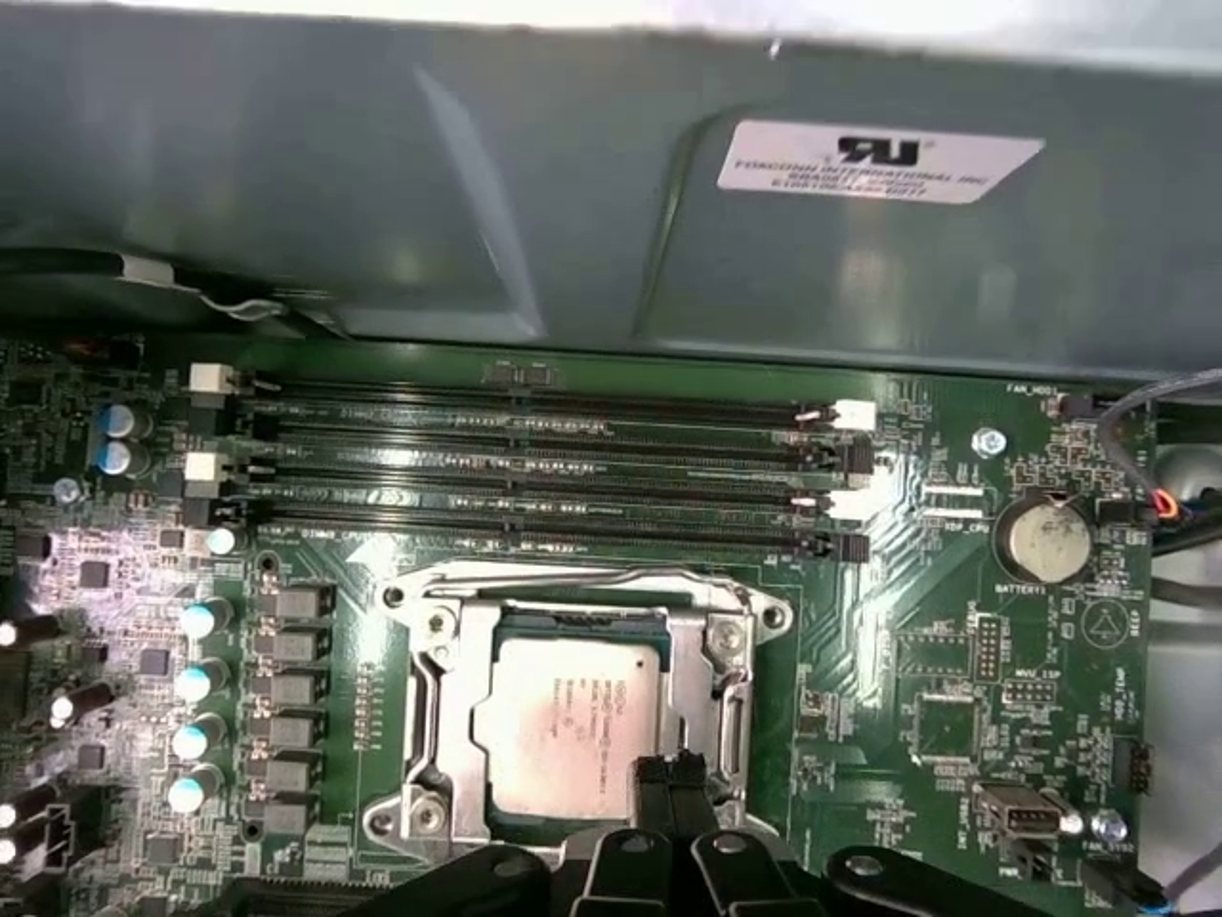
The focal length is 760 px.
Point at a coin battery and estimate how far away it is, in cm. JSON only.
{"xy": [1045, 537], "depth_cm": 18.4}
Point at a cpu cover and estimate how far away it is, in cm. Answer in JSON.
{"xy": [434, 660], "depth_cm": 18.5}
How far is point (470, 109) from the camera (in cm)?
7.6
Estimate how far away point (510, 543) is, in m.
0.187
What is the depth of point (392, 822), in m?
0.184
